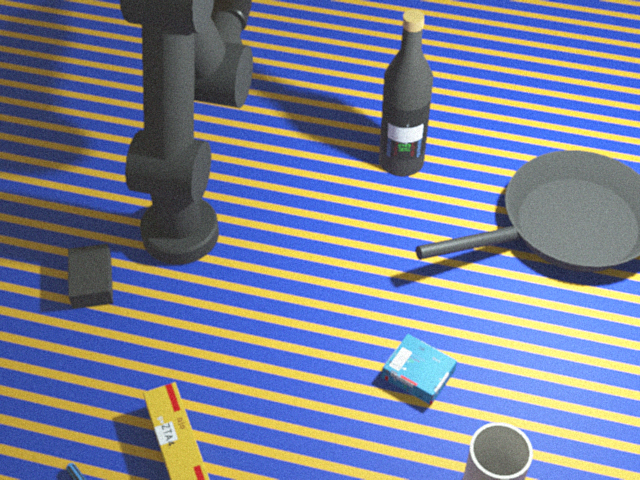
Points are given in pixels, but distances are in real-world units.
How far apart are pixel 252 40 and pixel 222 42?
0.47 metres

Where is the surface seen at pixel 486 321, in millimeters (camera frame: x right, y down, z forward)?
(245, 120, 1505)

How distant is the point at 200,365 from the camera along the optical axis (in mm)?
1459

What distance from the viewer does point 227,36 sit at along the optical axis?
1501 mm

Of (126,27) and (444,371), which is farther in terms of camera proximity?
(126,27)

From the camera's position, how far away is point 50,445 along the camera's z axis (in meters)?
1.38

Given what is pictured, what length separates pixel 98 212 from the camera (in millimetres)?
1642

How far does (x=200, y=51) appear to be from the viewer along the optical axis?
1.41 metres

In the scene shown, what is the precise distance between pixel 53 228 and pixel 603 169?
88.9 cm

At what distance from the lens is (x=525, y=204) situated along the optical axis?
5.393 ft

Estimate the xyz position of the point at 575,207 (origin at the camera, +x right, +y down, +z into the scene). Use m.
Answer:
(0.410, -0.052, 1.639)

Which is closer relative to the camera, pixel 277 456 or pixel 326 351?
pixel 277 456

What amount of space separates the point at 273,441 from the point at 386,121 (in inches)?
21.29

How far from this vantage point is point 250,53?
1.50 m

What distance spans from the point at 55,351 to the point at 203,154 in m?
0.35

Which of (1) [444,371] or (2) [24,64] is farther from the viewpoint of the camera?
(2) [24,64]

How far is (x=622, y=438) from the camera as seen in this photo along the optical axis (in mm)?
1383
